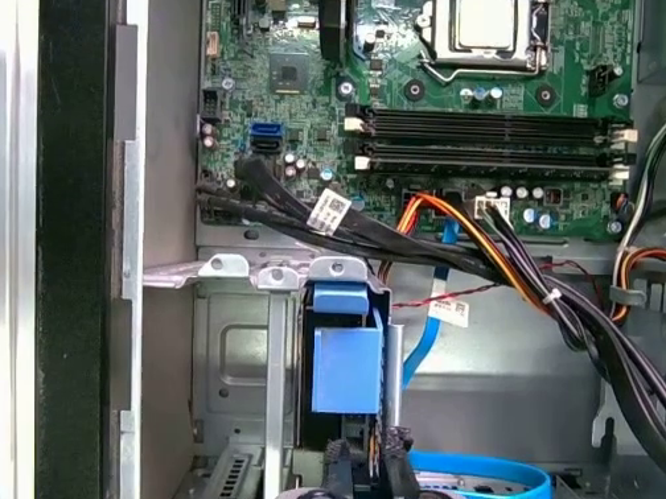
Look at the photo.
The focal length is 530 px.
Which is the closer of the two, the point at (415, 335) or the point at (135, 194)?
The point at (135, 194)
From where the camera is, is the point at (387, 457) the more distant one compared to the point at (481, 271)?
Nope
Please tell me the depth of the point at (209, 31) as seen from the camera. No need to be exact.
0.29 m
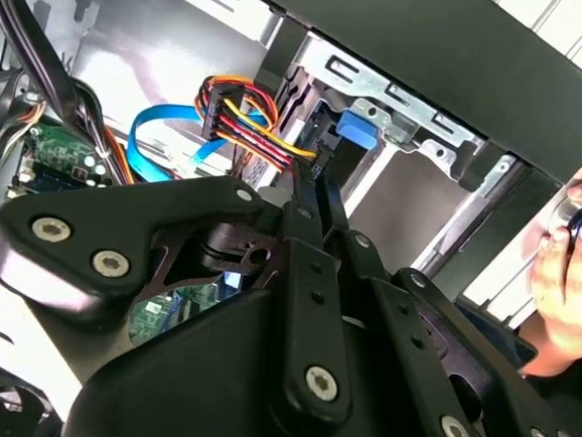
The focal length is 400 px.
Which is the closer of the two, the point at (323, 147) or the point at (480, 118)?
The point at (480, 118)
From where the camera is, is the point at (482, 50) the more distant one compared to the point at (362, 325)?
Yep
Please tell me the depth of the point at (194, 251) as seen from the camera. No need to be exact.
0.11 m
